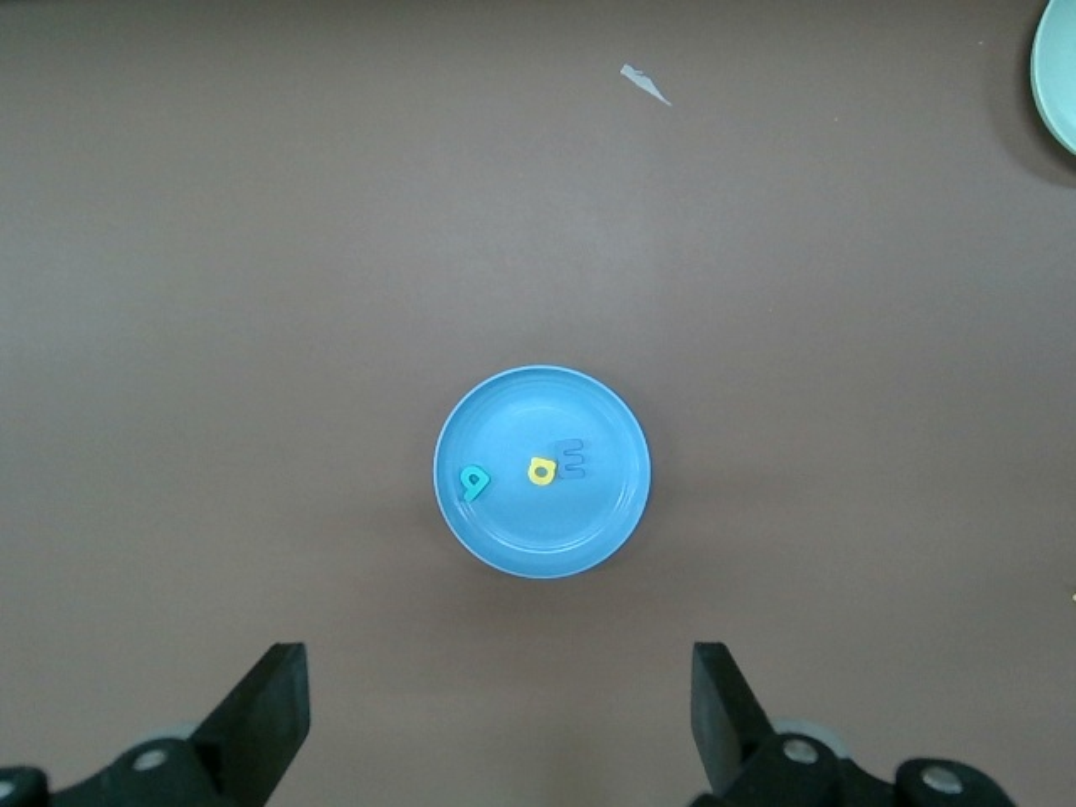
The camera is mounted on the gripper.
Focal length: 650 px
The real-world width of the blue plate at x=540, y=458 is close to 7.7 inches.
